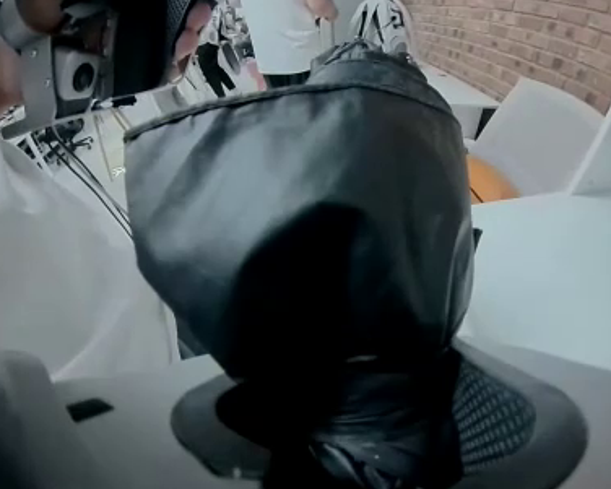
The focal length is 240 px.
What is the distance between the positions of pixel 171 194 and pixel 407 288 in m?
0.073

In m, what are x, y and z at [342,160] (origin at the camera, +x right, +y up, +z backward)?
(0.009, 0.021, -0.060)

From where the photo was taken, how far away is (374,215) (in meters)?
0.063

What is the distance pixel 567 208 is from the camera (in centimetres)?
28.6

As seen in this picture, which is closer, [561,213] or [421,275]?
[421,275]

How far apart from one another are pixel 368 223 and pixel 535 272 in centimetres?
33.5

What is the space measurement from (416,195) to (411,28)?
140.5 cm

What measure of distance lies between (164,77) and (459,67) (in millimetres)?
1377

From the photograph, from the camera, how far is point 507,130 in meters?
0.611

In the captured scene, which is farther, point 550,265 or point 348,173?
point 550,265

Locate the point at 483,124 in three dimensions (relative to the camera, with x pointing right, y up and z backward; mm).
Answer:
(689, 481, -746)

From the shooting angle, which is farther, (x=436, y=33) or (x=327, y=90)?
(x=436, y=33)

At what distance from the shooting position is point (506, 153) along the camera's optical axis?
0.631m

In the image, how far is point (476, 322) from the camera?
0.227m

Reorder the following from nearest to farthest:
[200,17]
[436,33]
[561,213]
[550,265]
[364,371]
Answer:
[364,371] → [200,17] → [550,265] → [561,213] → [436,33]

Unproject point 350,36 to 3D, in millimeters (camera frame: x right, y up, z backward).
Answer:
(180, 1124, -1068)

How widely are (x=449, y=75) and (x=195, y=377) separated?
1.481 m

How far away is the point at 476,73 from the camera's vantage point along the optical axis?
0.790 meters

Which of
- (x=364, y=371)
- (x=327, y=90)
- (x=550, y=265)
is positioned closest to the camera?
(x=327, y=90)

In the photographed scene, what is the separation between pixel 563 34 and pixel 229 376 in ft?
3.426

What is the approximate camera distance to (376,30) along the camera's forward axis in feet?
3.022

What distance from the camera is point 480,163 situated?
0.697 meters

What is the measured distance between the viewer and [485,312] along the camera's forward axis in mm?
230
